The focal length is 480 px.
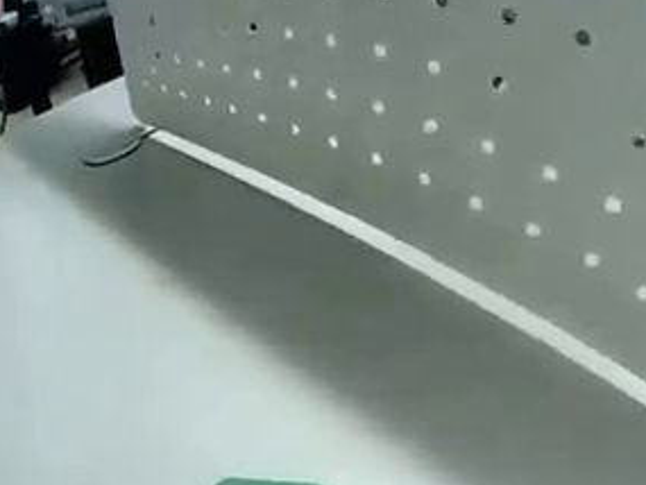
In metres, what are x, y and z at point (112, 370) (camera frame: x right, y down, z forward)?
(-0.092, 0.053, 0.188)

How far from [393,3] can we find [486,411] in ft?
0.529

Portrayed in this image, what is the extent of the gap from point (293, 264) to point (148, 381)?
92 mm

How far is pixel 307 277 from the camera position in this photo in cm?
23.0

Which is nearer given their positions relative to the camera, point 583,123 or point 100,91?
point 583,123

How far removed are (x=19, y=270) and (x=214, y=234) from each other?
0.124 meters

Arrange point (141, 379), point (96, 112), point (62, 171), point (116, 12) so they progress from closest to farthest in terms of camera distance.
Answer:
point (141, 379) < point (116, 12) < point (62, 171) < point (96, 112)

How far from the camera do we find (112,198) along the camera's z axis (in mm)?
298

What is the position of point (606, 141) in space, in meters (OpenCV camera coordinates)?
(0.093, -0.037, 0.138)

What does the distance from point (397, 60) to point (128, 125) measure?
0.291m

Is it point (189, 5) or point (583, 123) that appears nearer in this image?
point (583, 123)

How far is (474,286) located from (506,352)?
0.127 feet

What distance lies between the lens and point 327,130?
0.753ft

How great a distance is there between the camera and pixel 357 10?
18.1cm

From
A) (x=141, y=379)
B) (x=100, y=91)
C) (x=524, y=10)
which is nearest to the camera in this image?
(x=524, y=10)

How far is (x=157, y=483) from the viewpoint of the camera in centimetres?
14.8

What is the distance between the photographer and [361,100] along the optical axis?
206 mm

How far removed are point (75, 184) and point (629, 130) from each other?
33.6 cm

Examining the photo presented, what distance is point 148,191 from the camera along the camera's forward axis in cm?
30.0

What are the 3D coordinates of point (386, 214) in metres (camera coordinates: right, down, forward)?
(0.030, -0.014, 0.230)

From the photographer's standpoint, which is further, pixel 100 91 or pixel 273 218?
pixel 100 91

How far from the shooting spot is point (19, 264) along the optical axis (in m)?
0.252

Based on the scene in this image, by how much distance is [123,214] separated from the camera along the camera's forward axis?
0.283 m
